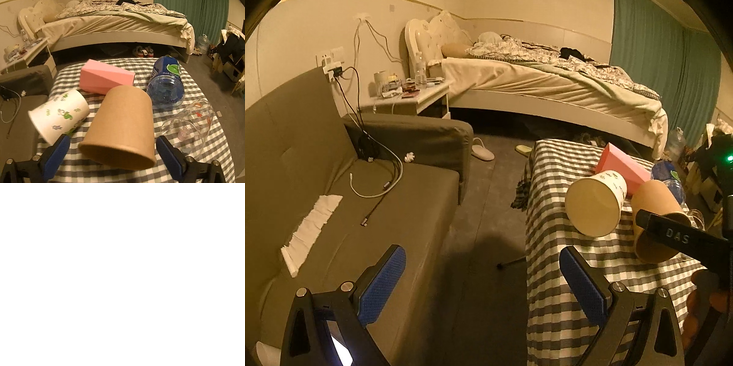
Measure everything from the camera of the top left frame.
[INFO] width (the pink box at (106, 78)): 5.7 cm
[INFO] est. length of the pink box at (106, 78): 9.3 cm
[INFO] depth order the brown paper cup at (122, 127) vs the pink box at (106, 78) - farther: The pink box
[INFO] true distance the pink box at (106, 78) to the brown paper cup at (122, 127): 11.0 cm
